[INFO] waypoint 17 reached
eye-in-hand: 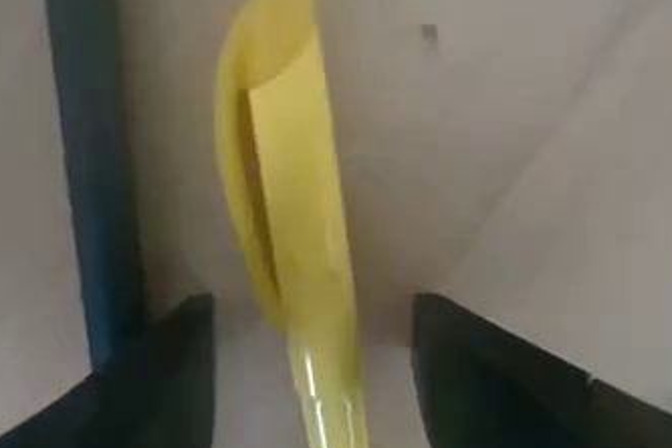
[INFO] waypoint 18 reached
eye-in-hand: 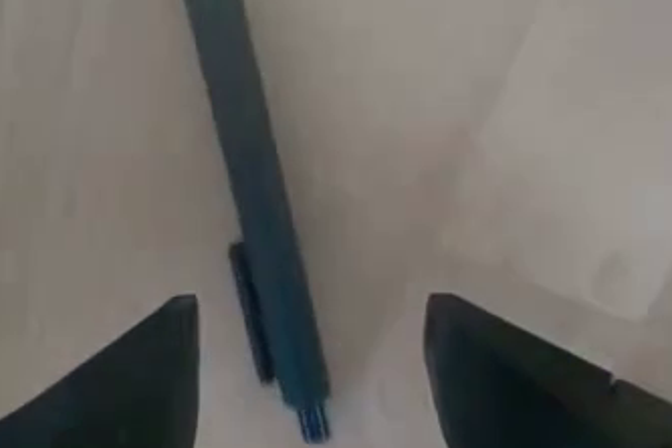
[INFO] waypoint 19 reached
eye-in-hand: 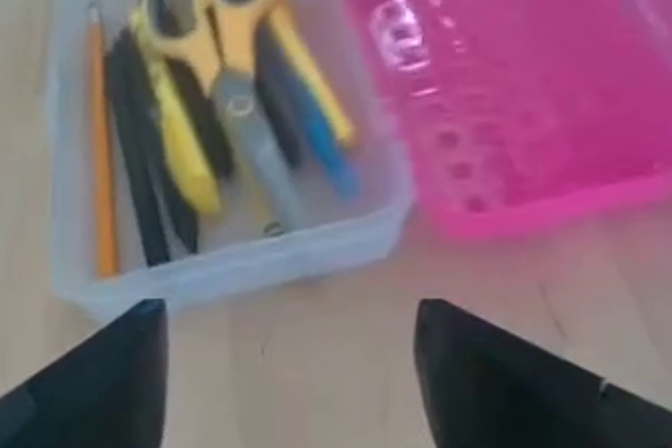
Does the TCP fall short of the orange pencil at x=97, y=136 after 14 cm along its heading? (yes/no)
Yes.
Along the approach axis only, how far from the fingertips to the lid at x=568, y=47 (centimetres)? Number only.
19.0
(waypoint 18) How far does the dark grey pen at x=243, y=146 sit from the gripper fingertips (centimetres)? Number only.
3.3
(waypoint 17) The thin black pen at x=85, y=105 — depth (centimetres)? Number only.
9.3
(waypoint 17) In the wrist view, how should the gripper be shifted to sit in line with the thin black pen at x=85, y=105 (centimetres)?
left 3.3, then up 3.9
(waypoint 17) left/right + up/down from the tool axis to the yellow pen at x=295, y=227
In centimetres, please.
left 0.3, then up 2.2
